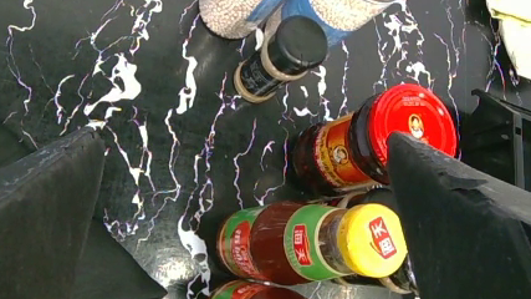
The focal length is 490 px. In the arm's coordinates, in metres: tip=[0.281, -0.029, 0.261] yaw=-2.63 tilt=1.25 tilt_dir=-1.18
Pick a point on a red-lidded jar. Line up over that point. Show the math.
Red-lidded jar: at (340, 156)
Where the gripper would land: (134, 213)
Gap right in the picture ≈ 0.134 m
Gap up in the picture ≈ 0.040 m
Picture right, in the arm's axes = (cos(yaw), sin(yaw)) = (cos(-2.63), sin(-2.63)) = (-0.872, -0.490)
Picture up, in the arm's axes = (-sin(yaw), cos(yaw)) = (0.490, -0.872)
Move = gap right × picture right + gap up × picture up = 0.134 × (-0.872, -0.490) + 0.040 × (0.490, -0.872) = (-0.097, -0.101) m
New position = tip + move = (0.281, -0.029) + (-0.097, -0.101) = (0.184, -0.130) m
Distance to move = √((-0.097)² + (-0.101)²) = 0.140 m
Lined up to begin with (within 0.02 m)? 0.140 ≥ 0.02, so no
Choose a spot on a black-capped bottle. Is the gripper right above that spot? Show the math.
Black-capped bottle: at (295, 50)
Where the gripper would land: (134, 213)
Gap right in the picture ≈ 0.087 m
Gap up in the picture ≈ 0.106 m
Picture right, in the arm's axes = (cos(yaw), sin(yaw)) = (cos(-2.63), sin(-2.63)) = (-0.872, -0.490)
Picture up, in the arm's axes = (-sin(yaw), cos(yaw)) = (0.490, -0.872)
Move = gap right × picture right + gap up × picture up = 0.087 × (-0.872, -0.490) + 0.106 × (0.490, -0.872) = (-0.024, -0.135) m
New position = tip + move = (0.281, -0.029) + (-0.024, -0.135) = (0.257, -0.164) m
Distance to move = √((-0.024)² + (-0.135)²) = 0.137 m
Lined up (within 0.02 m)? 0.137 ≥ 0.02, so no
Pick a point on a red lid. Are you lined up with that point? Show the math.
Red lid: at (408, 107)
Where the gripper would land: (134, 213)
Gap right in the picture ≈ 0.155 m
Gap up in the picture ≈ 0.064 m
Picture right, in the arm's axes = (cos(yaw), sin(yaw)) = (cos(-2.63), sin(-2.63)) = (-0.872, -0.490)
Picture up, in the arm's axes = (-sin(yaw), cos(yaw)) = (0.490, -0.872)
Move = gap right × picture right + gap up × picture up = 0.155 × (-0.872, -0.490) + 0.064 × (0.490, -0.872) = (-0.104, -0.132) m
New position = tip + move = (0.281, -0.029) + (-0.104, -0.132) = (0.177, -0.161) m
Distance to move = √((-0.104)² + (-0.132)²) = 0.168 m
Lined up (within 0.02 m)? 0.168 ≥ 0.02, so no
